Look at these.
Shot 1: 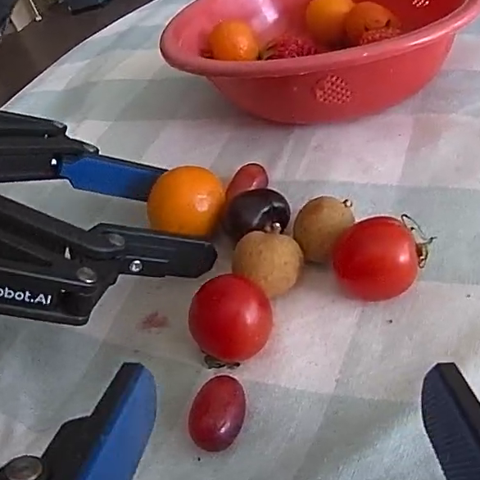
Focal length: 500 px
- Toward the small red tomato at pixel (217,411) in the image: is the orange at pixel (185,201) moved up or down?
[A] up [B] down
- [B]
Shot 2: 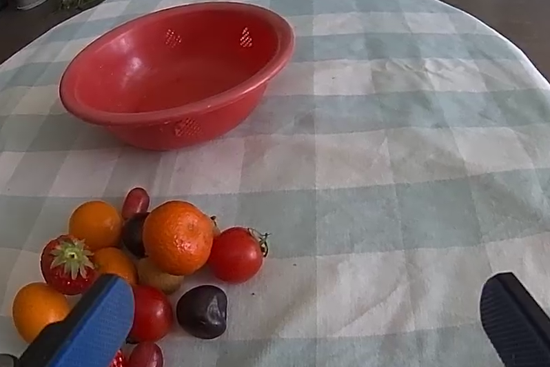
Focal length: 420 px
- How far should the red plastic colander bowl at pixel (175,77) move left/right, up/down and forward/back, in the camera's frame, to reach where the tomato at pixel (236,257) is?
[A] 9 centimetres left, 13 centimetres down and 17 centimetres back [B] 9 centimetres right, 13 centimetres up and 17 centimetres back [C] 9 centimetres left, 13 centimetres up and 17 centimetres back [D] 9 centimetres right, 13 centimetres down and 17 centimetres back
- [D]
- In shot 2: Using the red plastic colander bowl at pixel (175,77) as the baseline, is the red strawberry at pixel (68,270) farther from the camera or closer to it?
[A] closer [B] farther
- [A]
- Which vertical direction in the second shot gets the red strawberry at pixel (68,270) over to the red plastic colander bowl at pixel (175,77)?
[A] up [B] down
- [A]
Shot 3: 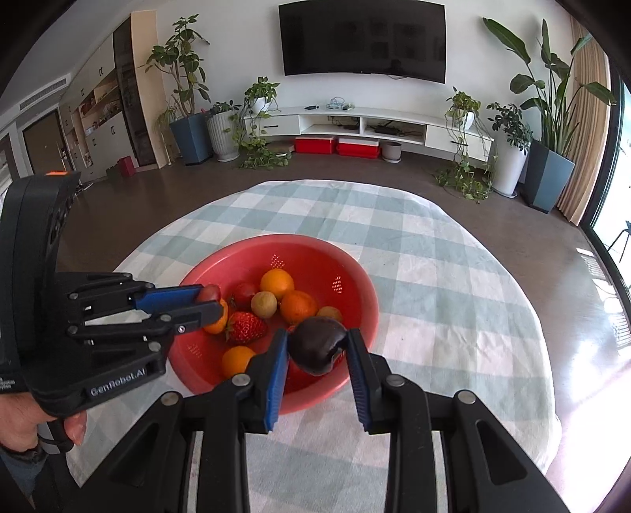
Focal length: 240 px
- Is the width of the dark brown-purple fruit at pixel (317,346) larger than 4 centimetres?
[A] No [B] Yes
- [A]
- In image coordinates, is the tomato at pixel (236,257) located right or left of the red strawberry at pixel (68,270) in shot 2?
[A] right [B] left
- [A]
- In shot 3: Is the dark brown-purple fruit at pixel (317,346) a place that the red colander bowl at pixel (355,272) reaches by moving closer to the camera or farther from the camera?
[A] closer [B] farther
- [A]
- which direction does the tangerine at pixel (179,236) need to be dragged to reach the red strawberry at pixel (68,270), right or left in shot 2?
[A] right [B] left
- [B]
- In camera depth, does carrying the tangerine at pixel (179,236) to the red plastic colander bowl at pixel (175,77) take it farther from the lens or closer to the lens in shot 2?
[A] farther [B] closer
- [A]
